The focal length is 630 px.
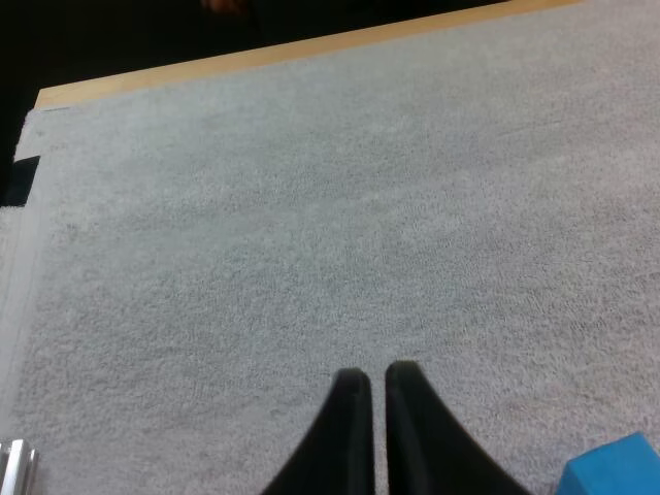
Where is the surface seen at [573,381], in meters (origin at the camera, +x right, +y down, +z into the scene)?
(0.111, 0.059, 0.306)

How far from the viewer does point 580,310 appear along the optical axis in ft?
1.086

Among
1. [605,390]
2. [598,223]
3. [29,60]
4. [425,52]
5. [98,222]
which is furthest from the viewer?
[29,60]

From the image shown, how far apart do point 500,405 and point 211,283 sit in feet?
0.594

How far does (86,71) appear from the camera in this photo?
2.724 ft

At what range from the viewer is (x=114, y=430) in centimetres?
30.6

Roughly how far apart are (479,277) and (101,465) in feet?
0.704

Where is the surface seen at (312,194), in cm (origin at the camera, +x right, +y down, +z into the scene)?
(-2.1, -4.3, 42.3)

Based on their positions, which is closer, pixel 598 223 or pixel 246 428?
pixel 246 428

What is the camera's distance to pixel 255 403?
315 millimetres

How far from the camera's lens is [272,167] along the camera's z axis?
453mm

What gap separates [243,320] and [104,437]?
0.305 feet

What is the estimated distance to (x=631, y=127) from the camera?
0.434 metres

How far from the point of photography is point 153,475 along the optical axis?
29.1 cm

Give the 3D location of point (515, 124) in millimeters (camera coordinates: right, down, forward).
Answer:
(123, -96, 453)

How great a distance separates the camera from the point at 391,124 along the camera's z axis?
1.559 feet

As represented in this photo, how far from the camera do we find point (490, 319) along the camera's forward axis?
0.335 metres

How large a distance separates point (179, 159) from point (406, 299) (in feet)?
0.759

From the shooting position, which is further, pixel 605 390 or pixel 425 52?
pixel 425 52

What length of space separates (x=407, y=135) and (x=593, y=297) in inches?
7.41

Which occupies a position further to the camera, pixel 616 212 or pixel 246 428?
pixel 616 212

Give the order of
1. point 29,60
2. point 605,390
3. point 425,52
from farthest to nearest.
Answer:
1. point 29,60
2. point 425,52
3. point 605,390

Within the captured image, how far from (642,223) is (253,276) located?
230 millimetres
